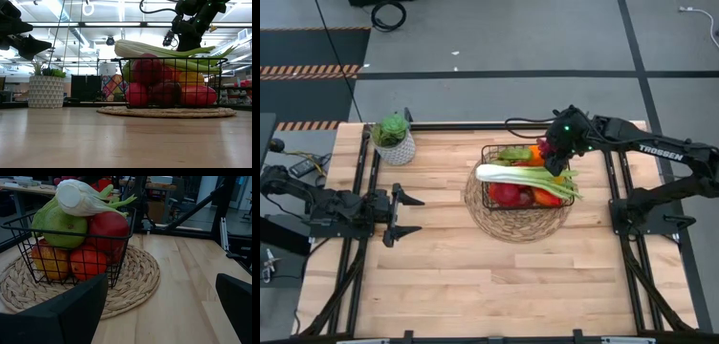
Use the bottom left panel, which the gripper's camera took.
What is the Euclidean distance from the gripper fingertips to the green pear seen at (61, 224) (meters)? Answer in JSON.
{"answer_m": 0.241}
